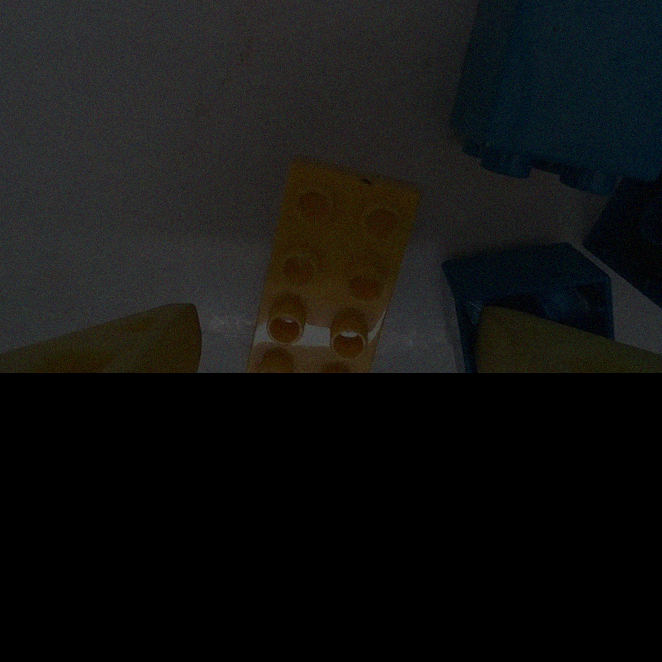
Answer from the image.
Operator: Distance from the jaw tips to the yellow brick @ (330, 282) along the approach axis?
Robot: About 16 millimeters along the axis.
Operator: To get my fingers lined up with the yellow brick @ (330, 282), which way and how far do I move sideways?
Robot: About 2 millimeters left.
